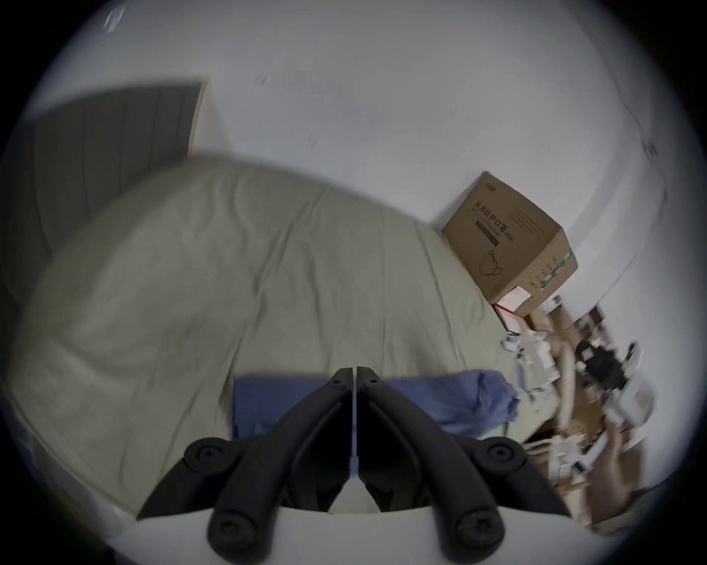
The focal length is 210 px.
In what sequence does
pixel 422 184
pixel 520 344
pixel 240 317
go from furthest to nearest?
pixel 422 184, pixel 520 344, pixel 240 317

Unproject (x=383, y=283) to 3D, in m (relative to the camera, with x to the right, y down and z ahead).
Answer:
(0.074, 0.000, 0.527)

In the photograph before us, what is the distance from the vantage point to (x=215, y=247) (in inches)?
14.09

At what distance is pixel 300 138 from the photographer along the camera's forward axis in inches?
30.82

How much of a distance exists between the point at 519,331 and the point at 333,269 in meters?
0.970

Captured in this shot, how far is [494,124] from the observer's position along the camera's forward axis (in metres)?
0.746

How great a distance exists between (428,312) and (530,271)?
0.624 metres

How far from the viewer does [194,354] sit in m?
0.222

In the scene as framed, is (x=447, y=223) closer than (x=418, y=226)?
No

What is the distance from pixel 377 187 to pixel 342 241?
1.978 ft

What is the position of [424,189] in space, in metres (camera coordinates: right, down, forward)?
(0.387, -0.521, 1.040)

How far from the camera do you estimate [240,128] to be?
0.683 metres

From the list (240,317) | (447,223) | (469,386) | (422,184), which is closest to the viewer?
(240,317)

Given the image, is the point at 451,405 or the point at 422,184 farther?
the point at 422,184

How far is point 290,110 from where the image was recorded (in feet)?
2.224

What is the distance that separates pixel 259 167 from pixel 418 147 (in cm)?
74.8

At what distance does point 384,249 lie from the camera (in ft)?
2.172

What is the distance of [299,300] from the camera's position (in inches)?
14.67

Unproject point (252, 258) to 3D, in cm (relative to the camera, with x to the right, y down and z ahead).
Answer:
(-20.2, -5.1, 38.7)

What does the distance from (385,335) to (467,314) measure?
40.4cm

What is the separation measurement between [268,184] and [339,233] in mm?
328

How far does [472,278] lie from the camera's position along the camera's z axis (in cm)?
91.9

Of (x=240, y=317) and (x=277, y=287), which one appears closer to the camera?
(x=240, y=317)
